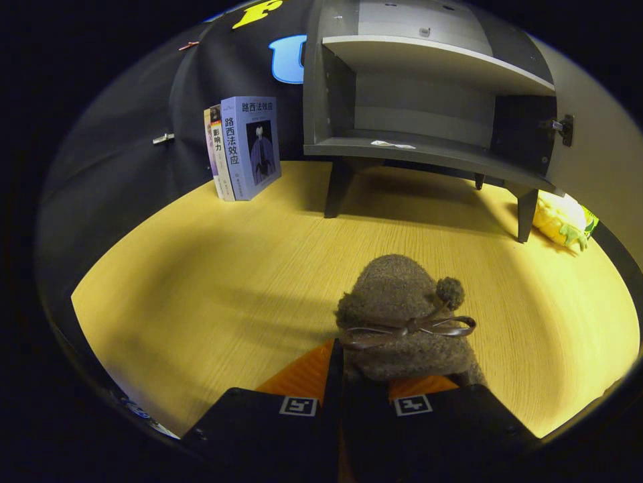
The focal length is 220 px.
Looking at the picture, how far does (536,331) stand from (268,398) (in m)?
0.247

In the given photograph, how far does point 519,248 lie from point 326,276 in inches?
11.28

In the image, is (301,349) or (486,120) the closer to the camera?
(301,349)

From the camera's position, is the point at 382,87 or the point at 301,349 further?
the point at 382,87

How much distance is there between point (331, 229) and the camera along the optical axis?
296 mm

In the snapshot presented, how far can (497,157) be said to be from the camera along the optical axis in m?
0.255

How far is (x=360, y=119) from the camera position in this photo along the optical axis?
16.96 inches

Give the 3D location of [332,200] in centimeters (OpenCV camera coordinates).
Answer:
(1.5, -6.7, 31.2)

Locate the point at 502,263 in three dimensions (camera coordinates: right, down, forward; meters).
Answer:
(0.229, 0.030, 0.210)

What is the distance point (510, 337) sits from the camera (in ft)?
0.420

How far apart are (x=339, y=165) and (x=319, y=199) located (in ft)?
0.342

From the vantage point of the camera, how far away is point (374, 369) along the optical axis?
9.1cm

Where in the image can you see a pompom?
[451,292]

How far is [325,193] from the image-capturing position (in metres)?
0.397

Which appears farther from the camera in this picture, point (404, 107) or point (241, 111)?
point (404, 107)

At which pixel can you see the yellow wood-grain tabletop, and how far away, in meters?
(205, 288), 0.222 meters

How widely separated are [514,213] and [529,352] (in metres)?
0.338

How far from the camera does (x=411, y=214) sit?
0.317 meters

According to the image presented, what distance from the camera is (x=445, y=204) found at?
34.1 centimetres
